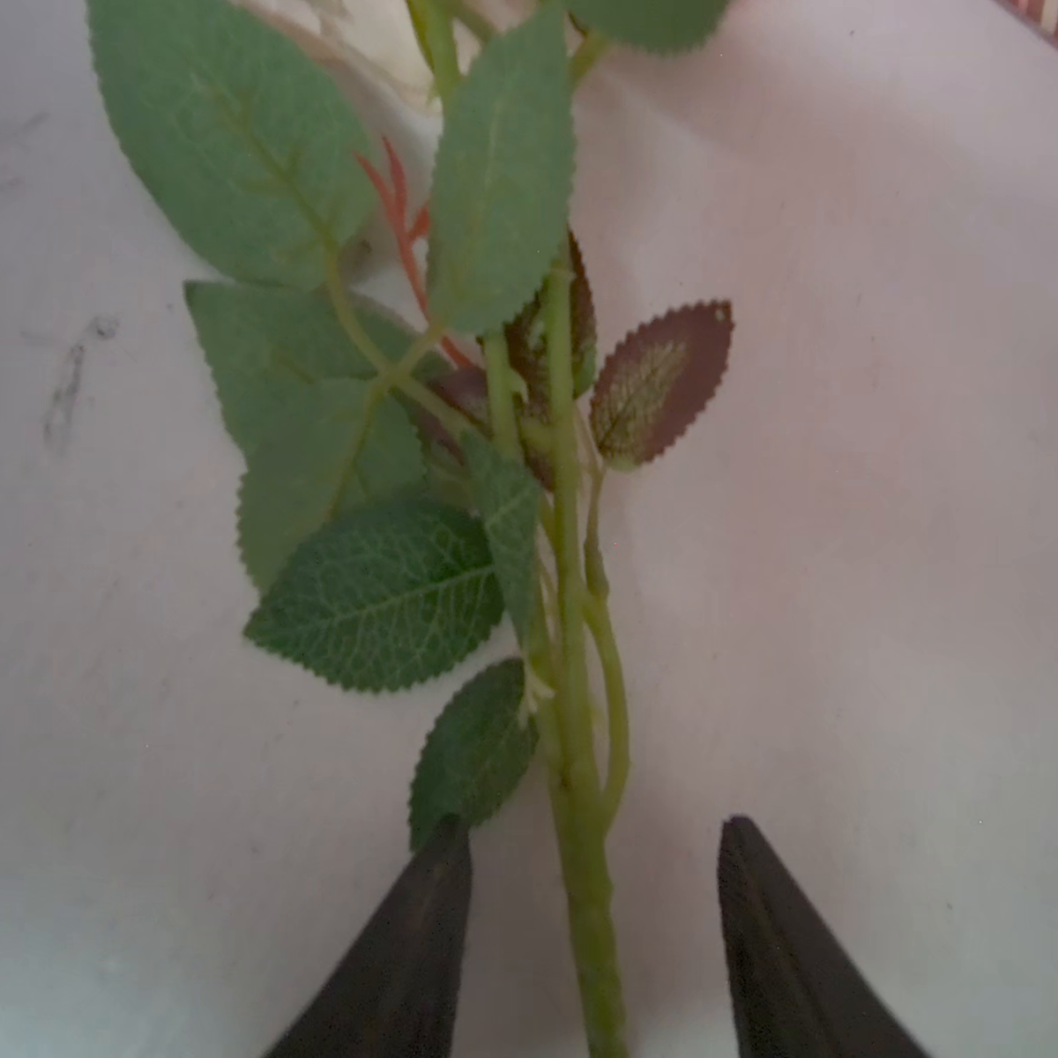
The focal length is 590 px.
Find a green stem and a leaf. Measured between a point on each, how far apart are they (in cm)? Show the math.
Green stem: at (592, 942), depth ~ 9.9 cm
Leaf: at (380, 607), depth ~ 9.5 cm
Gap in the image plane ~ 6.3 cm
Depth gap = 9.9 - 9.5 = 0.4 cm
Distance = sqrt(gap in the image plane**2 + depth gap**2) = sqrt(6.3**2 + 0.4**2) = 6.3 cm
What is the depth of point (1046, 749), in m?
0.13
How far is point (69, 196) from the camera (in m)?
0.10
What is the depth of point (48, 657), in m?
0.09
